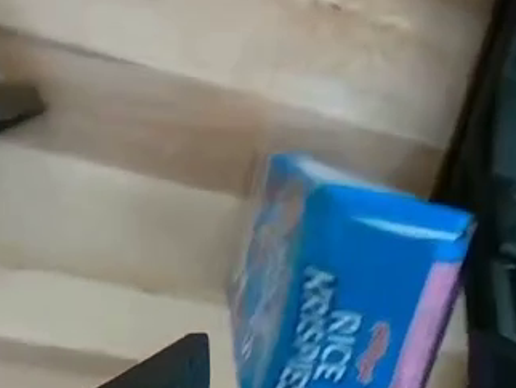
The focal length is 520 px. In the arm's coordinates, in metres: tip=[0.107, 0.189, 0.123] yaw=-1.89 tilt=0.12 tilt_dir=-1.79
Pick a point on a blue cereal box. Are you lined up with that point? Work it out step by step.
Blue cereal box: at (345, 335)
Going straight down, the gripper lands at: (337, 325)
Error right in the image ≈ 0.002 m
Error up in the image ≈ -0.003 m
Image right, in the arm's axes = (cos(yaw), sin(yaw)) = (cos(-1.89), sin(-1.89)) = (-0.314, -0.949)
Image up, in the arm's axes = (-sin(yaw), cos(yaw)) = (0.949, -0.314)
Move = error right * image right + error up * image up = 0.002 * (-0.314, -0.949) + (-0.003) * (0.949, -0.314) = (-0.003, -0.001) m
Goal = tip + move = (0.107, 0.189) + (-0.003, -0.001) = (0.104, 0.188) m
Length of the move = sqrt((-0.003)^2 + (-0.001)^2) = 0.003 m
Lined up (within 0.02 m)? 0.003 < 0.02, so yes
